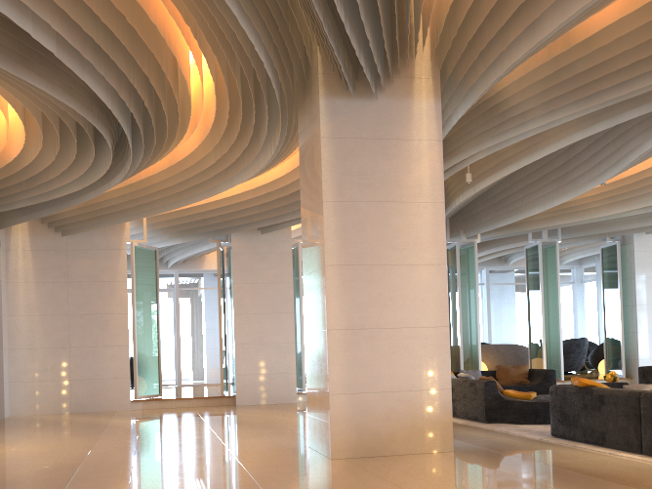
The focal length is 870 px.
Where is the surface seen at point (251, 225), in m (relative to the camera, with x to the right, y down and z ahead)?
(-1.46, -0.35, 17.23)

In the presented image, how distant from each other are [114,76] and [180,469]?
12.3 ft

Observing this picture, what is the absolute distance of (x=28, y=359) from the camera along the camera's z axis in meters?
17.1

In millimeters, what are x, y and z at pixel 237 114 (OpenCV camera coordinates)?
(-1069, -1567, 10819)

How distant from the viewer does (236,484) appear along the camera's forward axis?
22.4ft

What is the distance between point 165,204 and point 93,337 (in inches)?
165

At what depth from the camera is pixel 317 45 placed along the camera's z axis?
329 inches

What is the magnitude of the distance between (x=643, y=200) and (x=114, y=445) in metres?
10.3

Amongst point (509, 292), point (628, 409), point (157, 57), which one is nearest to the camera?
point (628, 409)

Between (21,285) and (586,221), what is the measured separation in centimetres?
1140

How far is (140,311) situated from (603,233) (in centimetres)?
1070

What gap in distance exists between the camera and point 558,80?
29.8 feet

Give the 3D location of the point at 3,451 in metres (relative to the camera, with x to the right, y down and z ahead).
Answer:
(-3.79, 2.43, 10.16)

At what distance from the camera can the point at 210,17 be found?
746cm

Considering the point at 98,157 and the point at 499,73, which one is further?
the point at 98,157

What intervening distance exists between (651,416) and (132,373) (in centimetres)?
1348

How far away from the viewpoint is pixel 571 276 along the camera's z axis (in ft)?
90.8

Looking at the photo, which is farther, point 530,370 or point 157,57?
point 530,370

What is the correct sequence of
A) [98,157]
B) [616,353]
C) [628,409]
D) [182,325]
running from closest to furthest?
[628,409] → [98,157] → [616,353] → [182,325]

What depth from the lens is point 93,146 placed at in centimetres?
1122

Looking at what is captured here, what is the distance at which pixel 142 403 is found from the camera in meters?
17.5

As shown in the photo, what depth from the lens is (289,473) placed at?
732 centimetres

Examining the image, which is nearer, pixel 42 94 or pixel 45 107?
pixel 42 94
